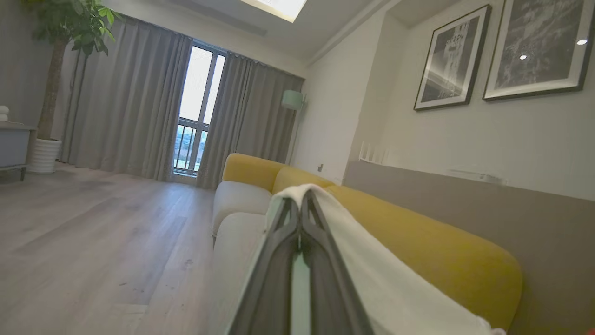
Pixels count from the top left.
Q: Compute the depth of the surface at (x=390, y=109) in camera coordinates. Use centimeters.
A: 196.7 centimeters.
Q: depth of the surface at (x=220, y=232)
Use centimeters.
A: 130.5 centimeters.
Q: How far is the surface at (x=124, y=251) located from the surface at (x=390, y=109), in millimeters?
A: 2204 millimeters.
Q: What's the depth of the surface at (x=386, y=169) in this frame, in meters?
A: 1.498 meters.
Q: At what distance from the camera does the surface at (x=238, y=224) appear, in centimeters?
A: 126.8 centimeters.
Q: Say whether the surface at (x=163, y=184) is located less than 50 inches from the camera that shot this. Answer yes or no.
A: No.
